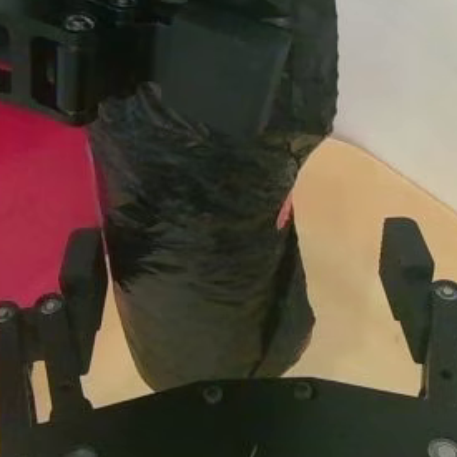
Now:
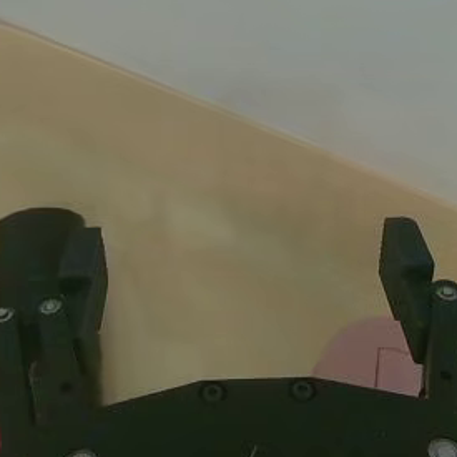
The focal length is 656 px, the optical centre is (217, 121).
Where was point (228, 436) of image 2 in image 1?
on the gripper
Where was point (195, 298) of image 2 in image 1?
out of view
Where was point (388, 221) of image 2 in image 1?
on the gripper
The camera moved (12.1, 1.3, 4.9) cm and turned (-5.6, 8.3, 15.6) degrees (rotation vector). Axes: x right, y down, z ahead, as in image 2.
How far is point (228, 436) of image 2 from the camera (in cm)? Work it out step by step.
Same point in image 1: it moves with the camera, so can't triangulate
Depth ~ 10.5 cm
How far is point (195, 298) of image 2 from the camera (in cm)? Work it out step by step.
Same point in image 1: out of view, so can't triangulate
Depth ~ 29.6 cm
